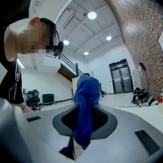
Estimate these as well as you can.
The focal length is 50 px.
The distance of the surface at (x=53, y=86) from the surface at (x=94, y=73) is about 461 cm.
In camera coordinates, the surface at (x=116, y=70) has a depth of 398 cm.
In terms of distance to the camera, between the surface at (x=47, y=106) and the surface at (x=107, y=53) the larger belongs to the surface at (x=107, y=53).
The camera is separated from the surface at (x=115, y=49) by 378 cm.
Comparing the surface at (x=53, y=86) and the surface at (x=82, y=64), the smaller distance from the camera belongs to the surface at (x=53, y=86).
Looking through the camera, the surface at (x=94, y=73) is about 575 cm away.
